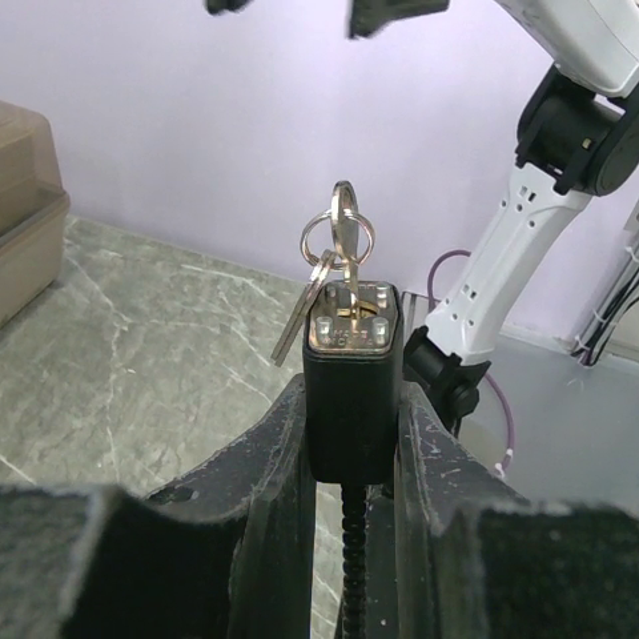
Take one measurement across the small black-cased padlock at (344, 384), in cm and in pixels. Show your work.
Actual span ≈ 1.9 cm
Edge pixels: (305, 384), (401, 384)
Apparent span = 401 - 305 = 96 px
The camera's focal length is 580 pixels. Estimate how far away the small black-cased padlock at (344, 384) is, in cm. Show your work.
Depth = focal length * actual span / apparent span = 580 * 1.9 / 96 = 11.5 cm
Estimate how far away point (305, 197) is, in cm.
82.8
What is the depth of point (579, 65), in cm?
39.9
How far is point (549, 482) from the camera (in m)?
0.676
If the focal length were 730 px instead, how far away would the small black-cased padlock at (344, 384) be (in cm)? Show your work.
Depth = focal length * actual span / apparent span = 730 * 1.9 / 96 = 14.4 cm
